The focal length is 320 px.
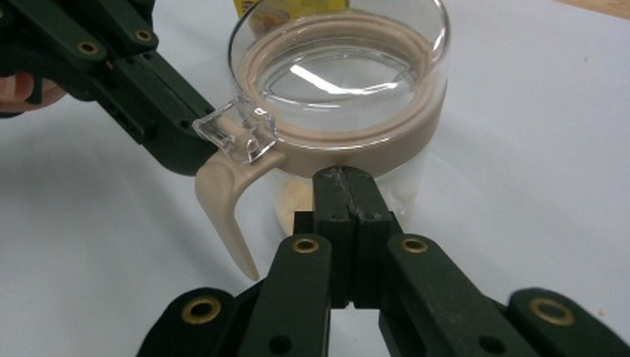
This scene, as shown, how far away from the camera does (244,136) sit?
0.312ft

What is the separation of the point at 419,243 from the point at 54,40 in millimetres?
122

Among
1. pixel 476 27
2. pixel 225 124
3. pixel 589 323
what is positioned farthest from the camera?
pixel 476 27

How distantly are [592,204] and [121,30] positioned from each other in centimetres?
24.2

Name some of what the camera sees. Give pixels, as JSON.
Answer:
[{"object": "beige handle", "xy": [223, 207]}, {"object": "beige band", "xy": [372, 146]}]

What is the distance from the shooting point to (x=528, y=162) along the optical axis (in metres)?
0.20

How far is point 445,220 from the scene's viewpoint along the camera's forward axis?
0.600 ft

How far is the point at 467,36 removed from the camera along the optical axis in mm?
286

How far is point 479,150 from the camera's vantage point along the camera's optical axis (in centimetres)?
21.0

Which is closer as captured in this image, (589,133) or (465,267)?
(465,267)

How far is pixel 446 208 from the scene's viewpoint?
0.613 ft

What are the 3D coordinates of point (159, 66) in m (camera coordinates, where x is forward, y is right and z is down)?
(0.113, -0.054, -0.039)

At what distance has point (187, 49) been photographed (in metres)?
0.32

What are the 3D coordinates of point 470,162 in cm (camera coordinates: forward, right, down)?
(20.4, 9.9, -1.0)

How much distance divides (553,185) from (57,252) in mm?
303

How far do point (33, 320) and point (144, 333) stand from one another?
6.7 cm

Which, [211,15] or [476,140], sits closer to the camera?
[476,140]

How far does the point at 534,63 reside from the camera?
0.26m
